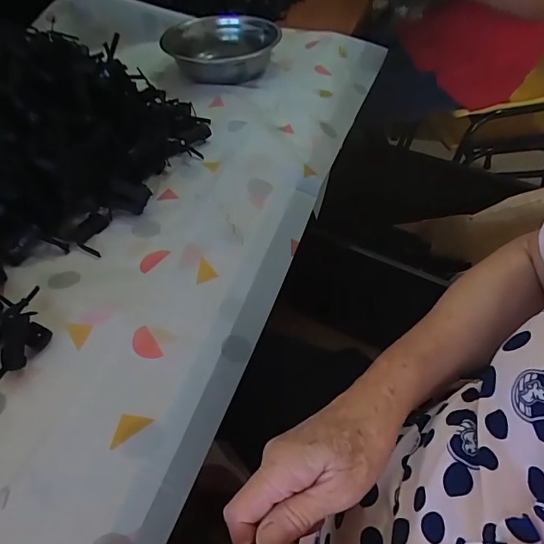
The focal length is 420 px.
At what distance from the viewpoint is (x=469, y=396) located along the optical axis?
0.913ft

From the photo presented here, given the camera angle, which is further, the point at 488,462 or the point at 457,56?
the point at 457,56

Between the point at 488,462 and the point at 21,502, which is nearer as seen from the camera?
the point at 488,462

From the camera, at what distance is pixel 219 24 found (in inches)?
32.29

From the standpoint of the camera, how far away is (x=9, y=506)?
0.29 metres

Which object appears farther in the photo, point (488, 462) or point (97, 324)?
point (97, 324)

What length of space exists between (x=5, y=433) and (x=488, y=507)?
35.2 centimetres

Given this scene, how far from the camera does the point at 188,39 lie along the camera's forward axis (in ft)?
2.56

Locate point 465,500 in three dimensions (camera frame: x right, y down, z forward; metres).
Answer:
(0.103, 0.122, 0.212)

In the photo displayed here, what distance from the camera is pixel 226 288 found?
1.427 ft

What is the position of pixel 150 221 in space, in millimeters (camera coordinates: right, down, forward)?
(-145, -59, 507)

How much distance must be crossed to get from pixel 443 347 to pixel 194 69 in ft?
2.12

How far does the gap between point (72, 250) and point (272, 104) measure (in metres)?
0.38

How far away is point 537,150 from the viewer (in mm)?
1069

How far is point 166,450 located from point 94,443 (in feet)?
0.18

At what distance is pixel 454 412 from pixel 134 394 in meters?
0.25

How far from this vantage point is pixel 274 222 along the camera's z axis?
510 millimetres

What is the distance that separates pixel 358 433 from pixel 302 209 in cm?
32.4

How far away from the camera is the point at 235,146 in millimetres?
588

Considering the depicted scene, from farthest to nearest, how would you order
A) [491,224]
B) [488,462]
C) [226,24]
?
[491,224] → [226,24] → [488,462]

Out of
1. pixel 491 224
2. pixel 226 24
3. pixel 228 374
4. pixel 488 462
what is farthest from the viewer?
pixel 491 224

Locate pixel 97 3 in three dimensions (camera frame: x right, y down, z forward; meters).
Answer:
(-0.335, -0.514, 0.847)

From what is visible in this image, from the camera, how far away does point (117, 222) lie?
0.51 meters
